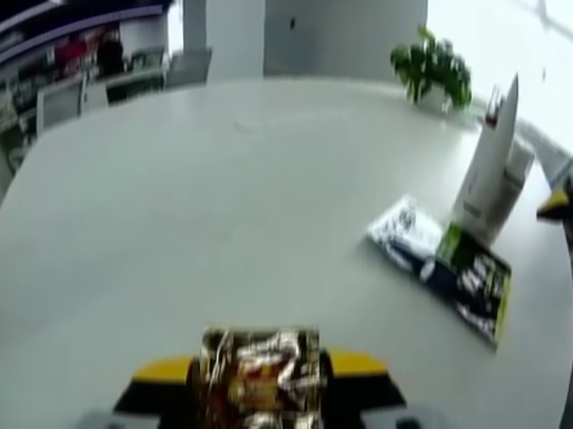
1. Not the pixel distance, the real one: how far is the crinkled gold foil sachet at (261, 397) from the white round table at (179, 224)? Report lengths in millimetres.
Estimated: 165 mm.
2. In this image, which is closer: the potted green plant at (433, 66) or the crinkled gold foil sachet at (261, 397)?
The crinkled gold foil sachet is nearer the lens.
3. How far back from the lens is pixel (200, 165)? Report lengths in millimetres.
Roughly 304 mm from the viewpoint.
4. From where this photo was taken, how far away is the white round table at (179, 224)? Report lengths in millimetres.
213 mm from the camera.
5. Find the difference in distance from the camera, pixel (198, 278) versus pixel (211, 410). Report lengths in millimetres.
That's about 84 mm.
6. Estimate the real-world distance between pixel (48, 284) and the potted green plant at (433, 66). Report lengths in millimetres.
Just about 1167 mm.
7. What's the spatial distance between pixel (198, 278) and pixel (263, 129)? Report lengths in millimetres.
About 313 mm apart.
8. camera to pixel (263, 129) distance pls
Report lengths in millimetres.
Around 419 mm.
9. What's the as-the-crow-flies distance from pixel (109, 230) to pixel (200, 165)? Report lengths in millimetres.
About 143 mm, straight-line.
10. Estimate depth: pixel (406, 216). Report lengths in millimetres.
It's roughly 248 mm from the lens.
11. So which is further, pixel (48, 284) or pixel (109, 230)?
Pixel (109, 230) is more distant.
